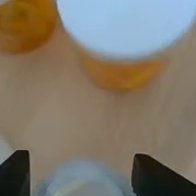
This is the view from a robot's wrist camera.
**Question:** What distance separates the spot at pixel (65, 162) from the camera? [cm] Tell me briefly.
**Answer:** Looking through the camera, the spot at pixel (65, 162) is about 16.6 cm away.

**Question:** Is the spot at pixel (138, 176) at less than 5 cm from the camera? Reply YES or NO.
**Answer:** NO

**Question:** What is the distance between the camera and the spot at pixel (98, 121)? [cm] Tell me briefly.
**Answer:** In this image, the depth of the spot at pixel (98, 121) is roughly 17.0 cm.

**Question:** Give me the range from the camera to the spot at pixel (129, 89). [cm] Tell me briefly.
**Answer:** Looking through the camera, the spot at pixel (129, 89) is about 16.8 cm away.

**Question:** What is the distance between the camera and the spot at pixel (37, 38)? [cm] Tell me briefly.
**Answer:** The spot at pixel (37, 38) is at a depth of 16.9 cm.

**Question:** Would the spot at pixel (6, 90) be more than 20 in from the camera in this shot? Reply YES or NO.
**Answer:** NO

